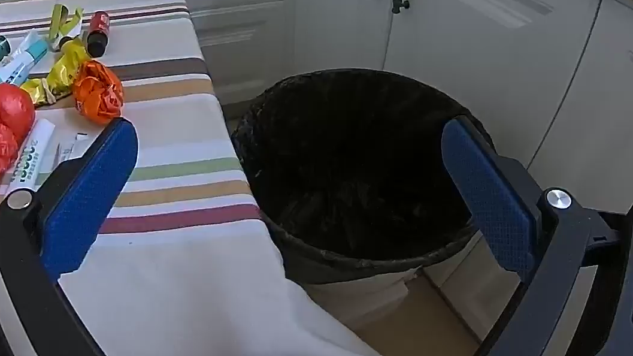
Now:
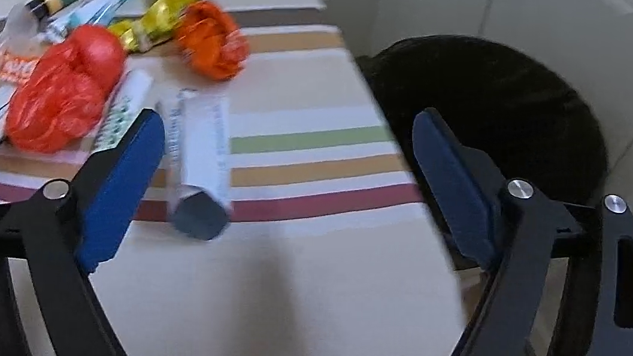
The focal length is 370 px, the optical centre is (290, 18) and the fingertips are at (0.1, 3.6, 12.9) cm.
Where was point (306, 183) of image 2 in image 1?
[170, 203]
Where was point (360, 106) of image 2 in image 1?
[219, 141]
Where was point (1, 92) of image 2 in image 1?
out of view
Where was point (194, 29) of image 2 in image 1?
[81, 84]
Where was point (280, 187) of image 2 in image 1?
[150, 206]
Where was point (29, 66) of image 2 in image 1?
out of view
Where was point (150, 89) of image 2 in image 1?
[52, 134]
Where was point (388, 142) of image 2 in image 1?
[238, 170]
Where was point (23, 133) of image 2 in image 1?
out of view
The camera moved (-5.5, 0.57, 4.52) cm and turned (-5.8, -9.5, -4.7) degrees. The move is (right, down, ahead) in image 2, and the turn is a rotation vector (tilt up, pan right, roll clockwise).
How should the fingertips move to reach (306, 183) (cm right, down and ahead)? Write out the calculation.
Same point in image 1: (170, 203)
Lens distortion: too large to triangulate
Depth by eye ~ 16.6 cm
Right of the camera ~ 0.8 cm
Down from the camera ~ 8.0 cm
Offset = (right, down, depth) - fingertips = (0.8, 8.0, 16.6) - (0.1, 3.6, 12.9) = (0.7, 4.4, 3.7) cm
Would closing now pinch that exact spot? no
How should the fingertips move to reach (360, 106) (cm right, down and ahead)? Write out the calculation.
Same point in image 1: (219, 141)
Lens distortion: too large to triangulate
Depth by eye ~ 21.3 cm
Right of the camera ~ 4.2 cm
Down from the camera ~ 5.3 cm
Offset = (right, down, depth) - fingertips = (4.2, 5.3, 21.3) - (0.1, 3.6, 12.9) = (4.1, 1.7, 8.4) cm
Would closing now pinch that exact spot? no
